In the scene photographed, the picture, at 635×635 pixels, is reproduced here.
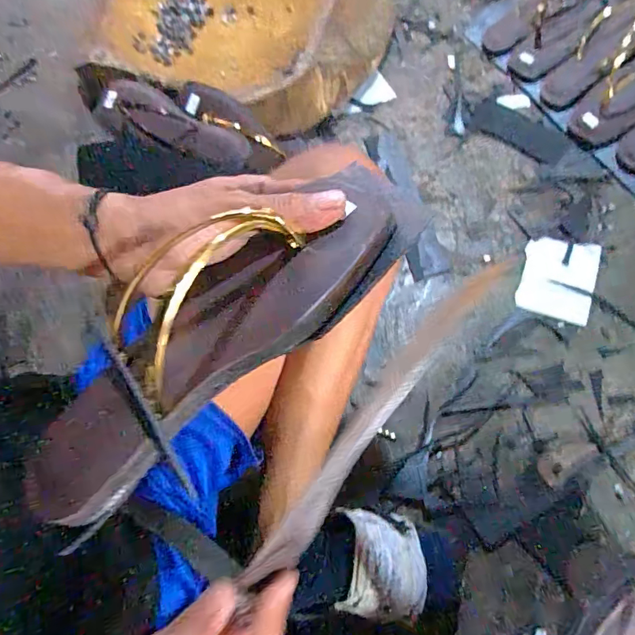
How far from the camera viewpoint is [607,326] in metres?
0.578

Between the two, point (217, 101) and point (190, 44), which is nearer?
point (217, 101)

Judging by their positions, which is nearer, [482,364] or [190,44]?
[482,364]

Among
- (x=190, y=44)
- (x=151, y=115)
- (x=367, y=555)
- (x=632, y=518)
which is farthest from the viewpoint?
(x=190, y=44)

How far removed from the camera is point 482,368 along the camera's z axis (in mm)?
578

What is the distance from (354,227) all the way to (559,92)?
0.699 metres

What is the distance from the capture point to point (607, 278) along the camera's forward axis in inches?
23.55

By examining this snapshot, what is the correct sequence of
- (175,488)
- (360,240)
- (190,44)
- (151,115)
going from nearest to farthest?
1. (360,240)
2. (175,488)
3. (151,115)
4. (190,44)

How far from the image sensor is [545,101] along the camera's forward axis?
0.743 meters

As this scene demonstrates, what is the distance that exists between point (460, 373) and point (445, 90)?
523mm

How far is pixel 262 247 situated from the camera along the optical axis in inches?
10.54

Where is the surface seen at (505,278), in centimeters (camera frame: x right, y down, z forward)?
(27.2, -5.4, 62.8)

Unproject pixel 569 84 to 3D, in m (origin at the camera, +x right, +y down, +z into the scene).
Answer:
(0.418, -0.383, 0.727)

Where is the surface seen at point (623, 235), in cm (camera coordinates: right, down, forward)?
(44.7, -11.9, 62.1)

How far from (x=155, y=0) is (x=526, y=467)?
94.3 centimetres

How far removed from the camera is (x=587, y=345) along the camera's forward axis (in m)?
0.573

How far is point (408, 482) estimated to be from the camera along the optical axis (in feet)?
1.732

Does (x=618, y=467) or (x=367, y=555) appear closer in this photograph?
(x=367, y=555)

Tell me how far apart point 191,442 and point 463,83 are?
2.459 feet

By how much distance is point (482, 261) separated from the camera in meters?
0.650

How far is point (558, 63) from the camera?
0.745 metres

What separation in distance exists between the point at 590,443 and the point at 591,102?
1.753 feet

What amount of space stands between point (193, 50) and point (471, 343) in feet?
2.144
